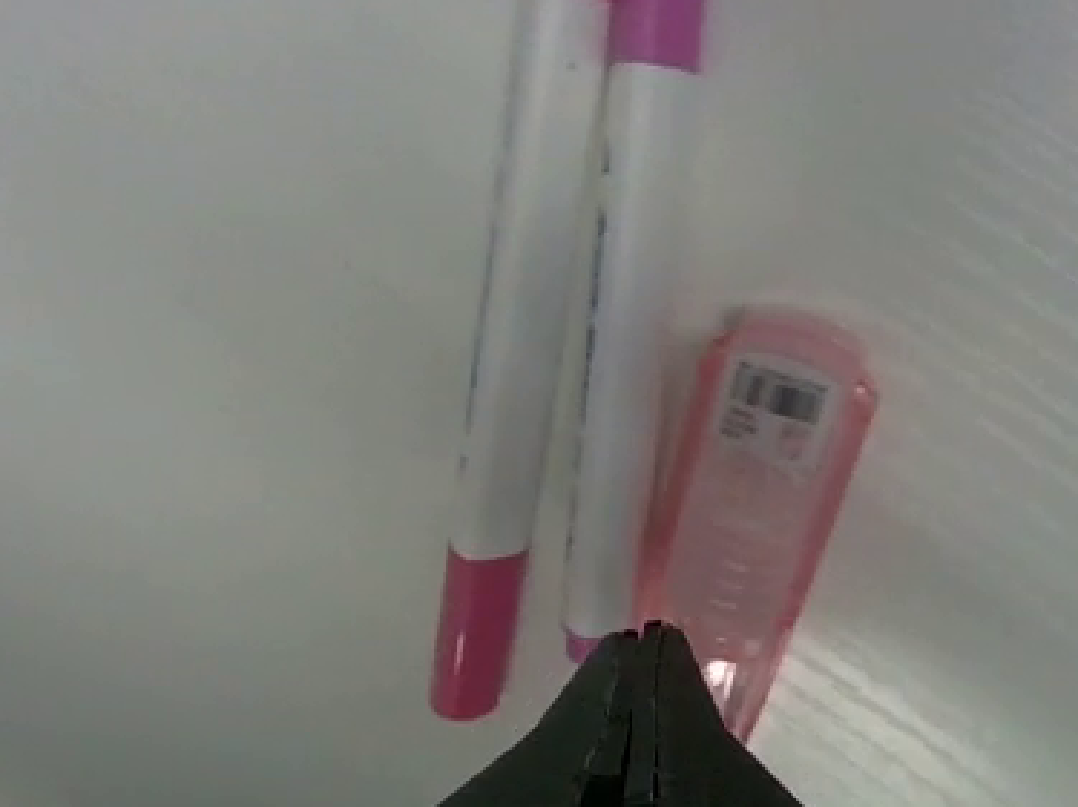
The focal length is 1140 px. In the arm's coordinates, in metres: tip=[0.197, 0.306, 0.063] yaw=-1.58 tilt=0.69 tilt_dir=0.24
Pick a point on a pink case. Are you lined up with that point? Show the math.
Pink case: pixel (754, 504)
Going straight down, the gripper lands at: (689, 596)
Error right in the picture: about 0.011 m
Error up in the picture: about 0.015 m
Picture right, in the arm's axes = (cos(yaw), sin(yaw)) = (cos(-1.58), sin(-1.58)) = (-0.009, -1.000)
Picture up, in the arm's axes = (-sin(yaw), cos(yaw)) = (1.000, -0.009)
Move = error right * picture right + error up * picture up = 0.011 * (-0.009, -1.000) + 0.015 * (1.000, -0.009) = (0.015, -0.011) m
Goal = tip + move = (0.197, 0.306) + (0.015, -0.011) = (0.212, 0.295) m
Length of the move = sqrt(0.015^2 + (-0.011)^2) = 0.019 m
Lined up (within 0.02 m)? 0.019 < 0.02, so yes
